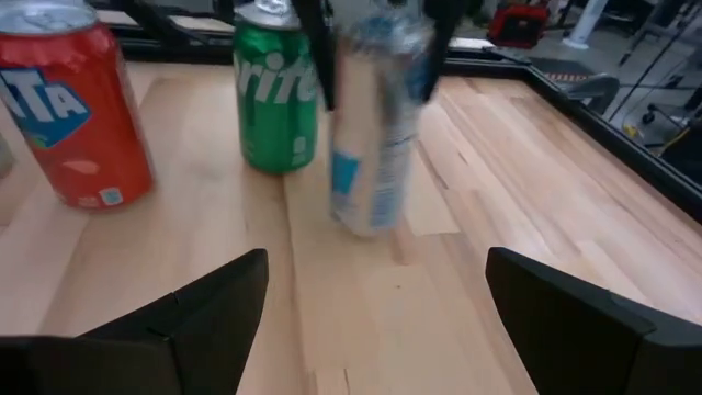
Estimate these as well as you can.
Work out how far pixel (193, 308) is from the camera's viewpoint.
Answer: 6.8 cm
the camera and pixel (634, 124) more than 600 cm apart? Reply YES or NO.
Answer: NO
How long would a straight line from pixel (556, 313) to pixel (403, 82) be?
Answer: 13.2 cm
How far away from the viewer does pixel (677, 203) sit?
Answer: 35.6 cm
